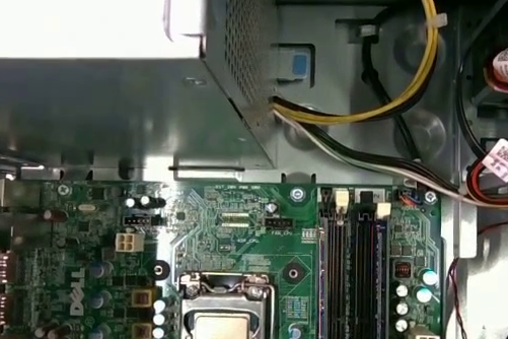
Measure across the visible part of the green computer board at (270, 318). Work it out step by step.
True size ≈ 24.2 cm
Opposite edges: (1, 318), (441, 318)
Size in the image = 441 - 1 = 440 px
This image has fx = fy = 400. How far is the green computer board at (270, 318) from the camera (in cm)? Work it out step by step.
Depth = focal length · true size / size in the image = 400 · 24.2 / 440 = 22.0 cm
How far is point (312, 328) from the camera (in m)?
0.220
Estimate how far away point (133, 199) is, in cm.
21.6
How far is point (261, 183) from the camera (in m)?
0.225
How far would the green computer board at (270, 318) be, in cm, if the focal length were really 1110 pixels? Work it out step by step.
Depth = focal length · true size / size in the image = 1110 · 24.2 / 440 = 61.0 cm
